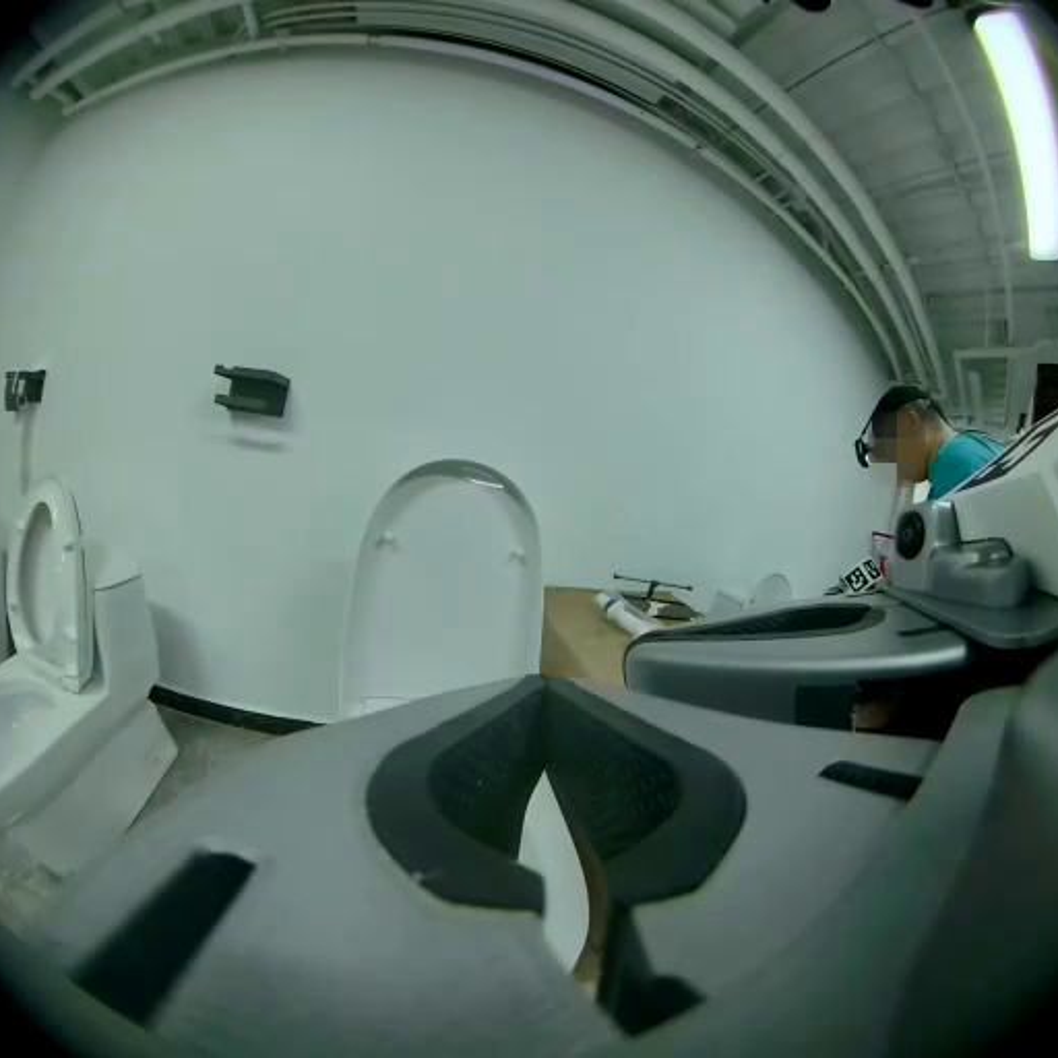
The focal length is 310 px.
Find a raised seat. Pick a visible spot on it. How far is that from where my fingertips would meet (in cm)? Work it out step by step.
Where the fingertips would meet: pixel (563, 667), depth ~ 11.0 cm
Raised seat: pixel (443, 589), depth ~ 59.1 cm
Forward = object depth - fingertip depth = 59.1 - 11.0 = 48.1 cm
Right of the fingertips ~ -20.1 cm
Down from the fingertips ~ 7.6 cm
Straight-line distance = sqrt(forward**2 + right**2 + down**2) = sqrt(48.1**2 + (-20.1)**2 + 7.6**2) = 52.7 cm
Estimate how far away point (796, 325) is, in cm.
117.7
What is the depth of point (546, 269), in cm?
77.5
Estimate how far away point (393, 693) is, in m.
0.542
